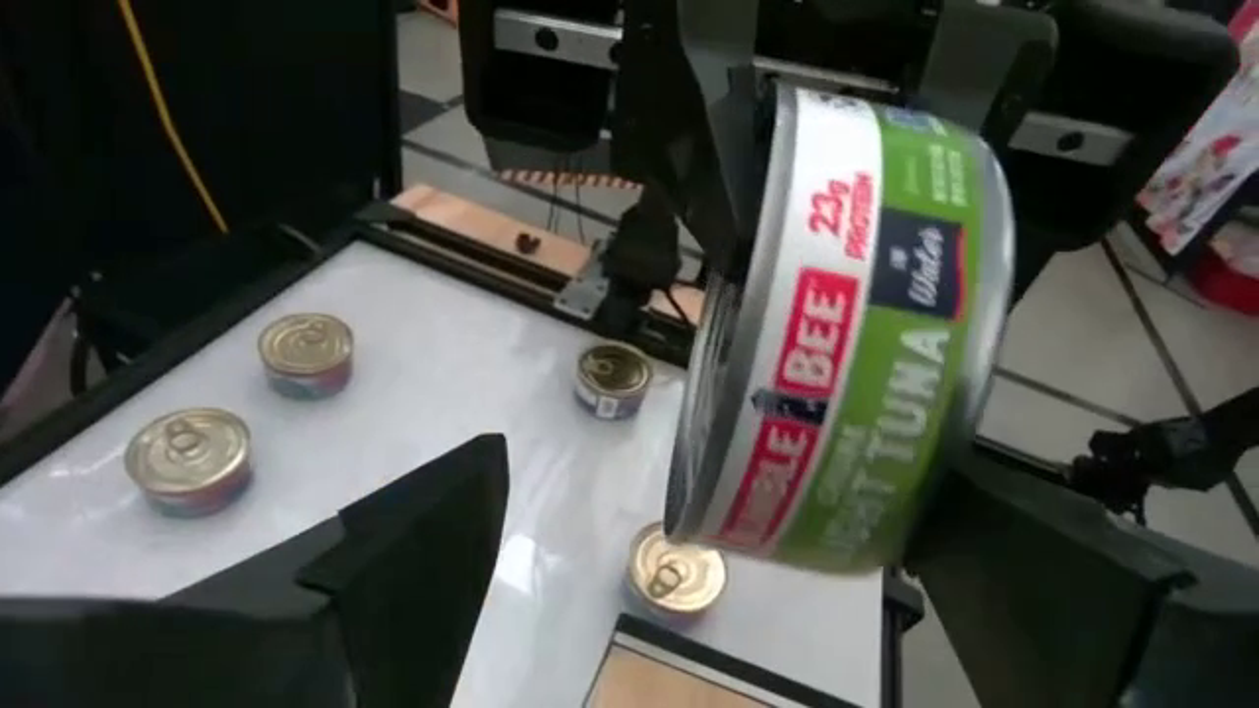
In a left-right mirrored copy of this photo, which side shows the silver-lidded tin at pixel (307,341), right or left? right
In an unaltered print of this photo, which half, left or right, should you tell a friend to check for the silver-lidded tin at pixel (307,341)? left
